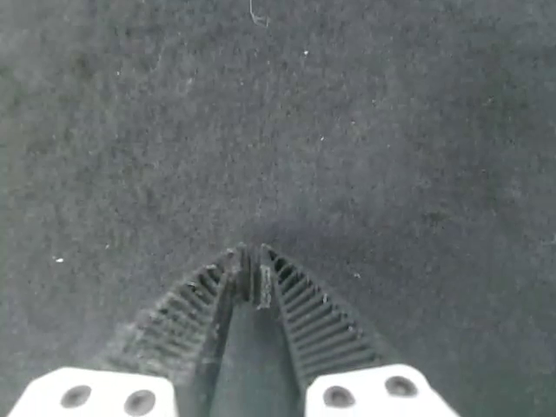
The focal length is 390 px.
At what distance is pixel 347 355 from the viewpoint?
0.090 metres

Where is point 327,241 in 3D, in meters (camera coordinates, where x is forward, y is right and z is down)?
(0.154, 0.022, 0.015)

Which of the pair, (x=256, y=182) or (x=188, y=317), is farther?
(x=256, y=182)

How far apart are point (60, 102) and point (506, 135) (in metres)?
0.176

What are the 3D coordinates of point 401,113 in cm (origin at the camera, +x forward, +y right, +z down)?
(15.8, 5.2, -3.6)

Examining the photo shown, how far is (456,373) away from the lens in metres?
0.154

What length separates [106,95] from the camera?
0.154 m

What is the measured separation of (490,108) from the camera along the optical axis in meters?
0.159

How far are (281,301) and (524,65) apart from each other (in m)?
0.140

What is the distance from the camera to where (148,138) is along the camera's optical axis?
15.4cm

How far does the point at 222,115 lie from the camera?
155 millimetres

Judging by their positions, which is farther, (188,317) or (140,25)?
(140,25)

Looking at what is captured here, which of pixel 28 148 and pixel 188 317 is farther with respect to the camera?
pixel 28 148

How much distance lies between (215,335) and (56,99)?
4.47 inches

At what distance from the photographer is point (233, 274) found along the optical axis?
119 mm

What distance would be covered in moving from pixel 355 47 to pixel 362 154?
43 mm

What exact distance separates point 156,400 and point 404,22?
0.157 metres

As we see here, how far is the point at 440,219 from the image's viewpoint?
0.513 feet

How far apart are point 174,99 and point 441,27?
11.1 cm

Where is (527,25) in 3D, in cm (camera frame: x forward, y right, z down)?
(16.1, 10.4, -7.3)

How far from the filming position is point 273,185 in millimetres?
154
